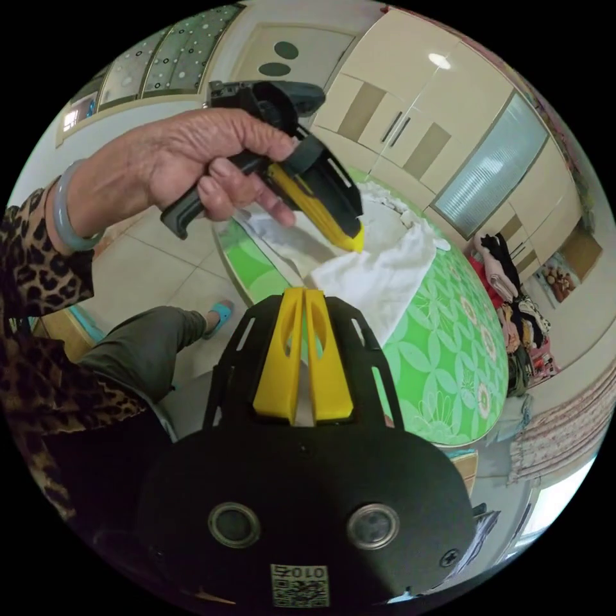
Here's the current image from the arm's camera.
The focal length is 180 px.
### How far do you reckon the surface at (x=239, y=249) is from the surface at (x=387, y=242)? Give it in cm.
30.5

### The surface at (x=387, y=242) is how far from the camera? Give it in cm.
35.1

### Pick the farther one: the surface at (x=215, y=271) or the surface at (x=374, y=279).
surface at (x=215, y=271)

